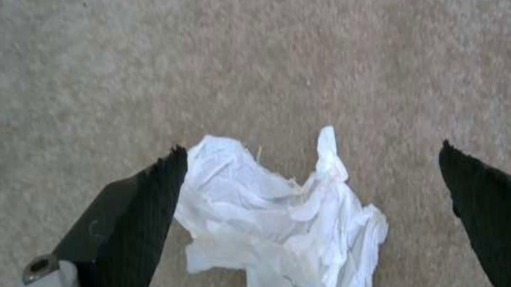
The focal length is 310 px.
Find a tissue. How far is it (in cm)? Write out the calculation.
Pixel: (290, 243)
Edges: (186, 254), (384, 239)
Size in pixels = sqrt((384 - 186)**2 + (254 - 239)**2) = 199 px
Actual size ~ 10.2 cm
Distance = focal length * actual size / size in pixels = 310 * 10.2 / 199 = 15.9 cm
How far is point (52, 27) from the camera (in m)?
0.192
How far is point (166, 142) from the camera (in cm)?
17.8
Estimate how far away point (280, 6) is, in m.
0.209
